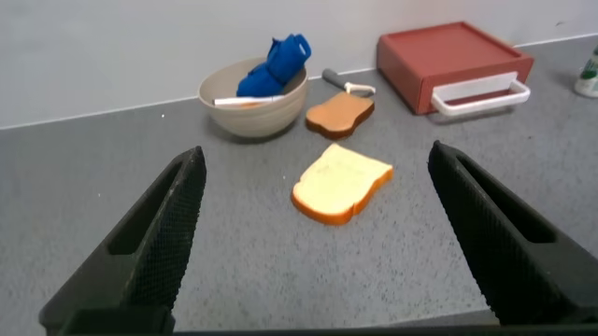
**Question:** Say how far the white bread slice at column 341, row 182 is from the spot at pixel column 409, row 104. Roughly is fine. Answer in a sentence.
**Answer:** My estimate is 0.25 meters.

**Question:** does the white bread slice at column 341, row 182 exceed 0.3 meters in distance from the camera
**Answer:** yes

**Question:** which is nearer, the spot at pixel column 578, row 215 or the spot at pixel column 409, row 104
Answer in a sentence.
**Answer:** That would be the spot at pixel column 578, row 215.

